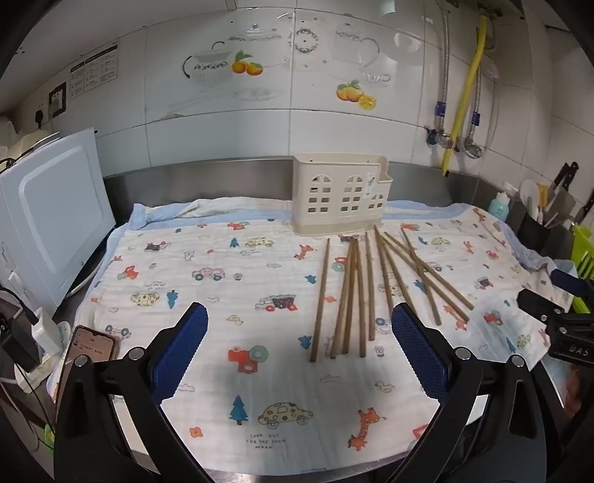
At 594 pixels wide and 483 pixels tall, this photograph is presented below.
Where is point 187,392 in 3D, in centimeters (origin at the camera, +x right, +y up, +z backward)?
(-11.6, -15.8, -17.7)

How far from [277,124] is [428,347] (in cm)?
48.6

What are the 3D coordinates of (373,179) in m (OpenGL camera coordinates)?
(0.135, 0.111, -0.393)

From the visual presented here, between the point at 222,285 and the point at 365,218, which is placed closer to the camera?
the point at 222,285

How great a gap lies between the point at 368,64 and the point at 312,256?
444mm

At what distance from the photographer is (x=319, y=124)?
46.0 cm

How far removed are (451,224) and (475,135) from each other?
1.062 feet

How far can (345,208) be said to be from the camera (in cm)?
41.5

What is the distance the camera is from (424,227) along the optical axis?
1.597 ft

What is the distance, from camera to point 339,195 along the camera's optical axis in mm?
395

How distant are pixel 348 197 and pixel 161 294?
349 mm

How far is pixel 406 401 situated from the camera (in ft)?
0.587

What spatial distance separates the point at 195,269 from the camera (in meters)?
0.334

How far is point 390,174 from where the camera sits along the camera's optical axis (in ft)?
1.733

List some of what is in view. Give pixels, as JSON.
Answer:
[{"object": "white panel", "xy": [55, 215]}, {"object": "phone", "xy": [87, 349]}]

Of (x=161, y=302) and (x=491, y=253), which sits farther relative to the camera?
(x=491, y=253)

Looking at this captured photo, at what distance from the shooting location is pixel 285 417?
0.171m
